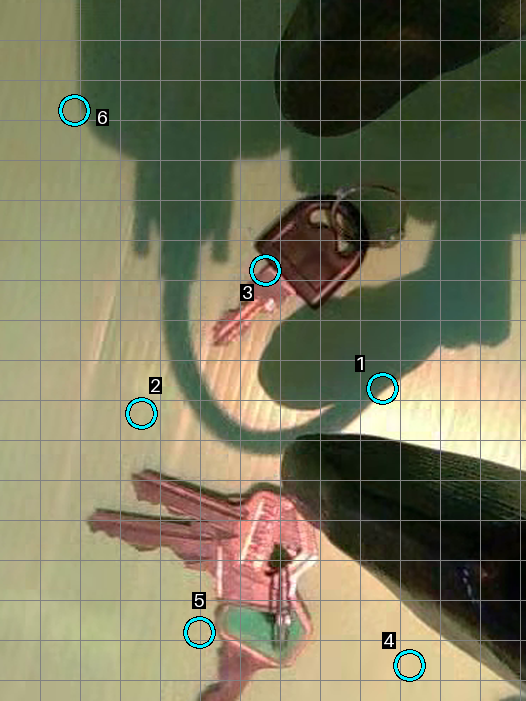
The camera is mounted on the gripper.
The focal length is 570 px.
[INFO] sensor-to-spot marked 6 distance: 13.1 centimetres
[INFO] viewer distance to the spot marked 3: 13.4 centimetres
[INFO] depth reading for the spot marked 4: 14.8 centimetres
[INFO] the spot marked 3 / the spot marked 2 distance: 4.7 centimetres
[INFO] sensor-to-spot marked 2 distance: 14.1 centimetres
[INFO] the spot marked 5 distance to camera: 14.8 centimetres
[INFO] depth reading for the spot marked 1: 13.8 centimetres
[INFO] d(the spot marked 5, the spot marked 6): 13.2 centimetres
